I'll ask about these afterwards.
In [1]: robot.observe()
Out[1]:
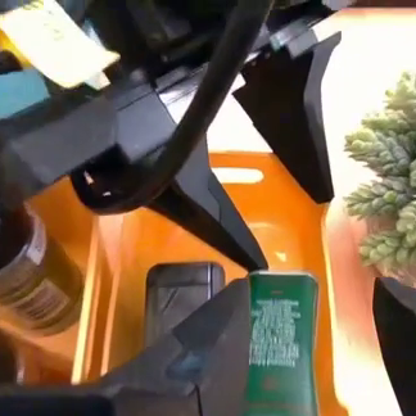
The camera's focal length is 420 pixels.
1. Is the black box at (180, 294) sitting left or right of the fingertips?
left
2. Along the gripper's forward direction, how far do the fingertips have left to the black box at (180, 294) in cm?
approx. 4.9 cm
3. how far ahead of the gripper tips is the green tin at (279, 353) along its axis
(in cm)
approx. 1.9 cm
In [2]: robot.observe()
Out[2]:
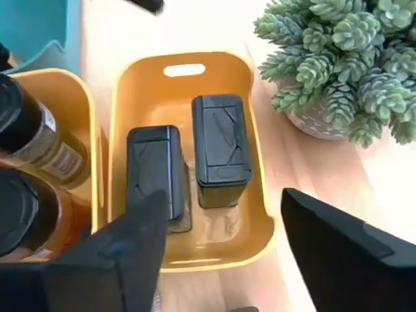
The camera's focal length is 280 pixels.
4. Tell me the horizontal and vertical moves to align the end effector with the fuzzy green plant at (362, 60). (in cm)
8.0 cm to the right and 5.1 cm up
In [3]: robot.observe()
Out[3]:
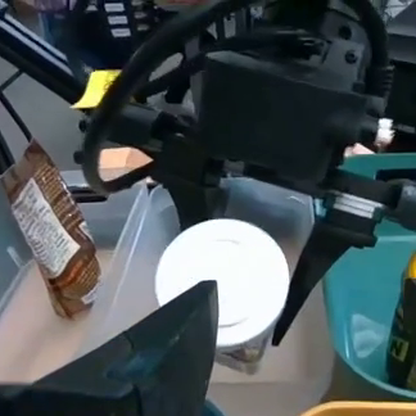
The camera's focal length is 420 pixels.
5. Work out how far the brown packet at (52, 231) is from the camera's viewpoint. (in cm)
approx. 28.4 cm
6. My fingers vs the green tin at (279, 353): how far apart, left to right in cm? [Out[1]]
0.7 cm to the left
